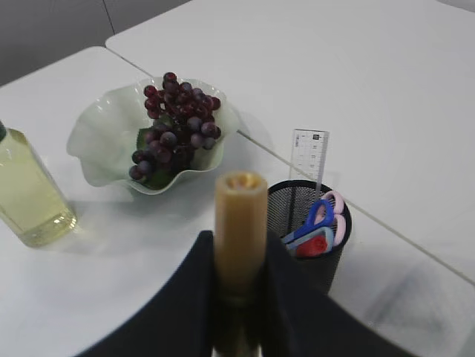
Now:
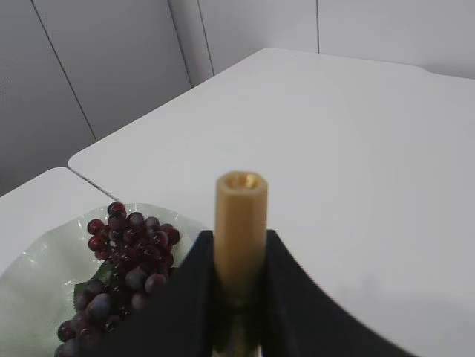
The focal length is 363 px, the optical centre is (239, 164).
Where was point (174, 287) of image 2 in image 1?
on the gripper
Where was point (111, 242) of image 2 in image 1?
[162, 105]
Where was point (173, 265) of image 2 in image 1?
[213, 125]
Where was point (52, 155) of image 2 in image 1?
[74, 39]
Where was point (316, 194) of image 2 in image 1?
[325, 92]
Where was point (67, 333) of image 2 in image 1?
[139, 158]
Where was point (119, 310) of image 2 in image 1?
[181, 144]
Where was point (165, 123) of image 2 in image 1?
[193, 19]
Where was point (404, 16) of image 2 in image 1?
out of view
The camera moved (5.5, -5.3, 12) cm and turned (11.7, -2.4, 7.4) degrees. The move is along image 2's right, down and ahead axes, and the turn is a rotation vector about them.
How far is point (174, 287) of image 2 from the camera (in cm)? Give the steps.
Same point in image 1: it moves with the camera, so can't triangulate
Depth ≈ 8.3 cm
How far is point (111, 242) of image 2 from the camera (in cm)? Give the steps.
Same point in image 1: (162, 105)
Lens distortion: small
Corrected for the turn = (162, 105) rotated by (-11.7, 2.4, -7.4) degrees = (176, 189)
Disparity in x = 176 - 111 = 65 px
Pixels from centre = 176 - 239 = -63 px
Depth = (focal length × move right - pixels from centre × move ahead) / disparity = (363 × 5.5 - (-63) × 12) / 65 = (1996.5 - (-756)) / 65 = 2752.5 / 65 = 42.3 cm
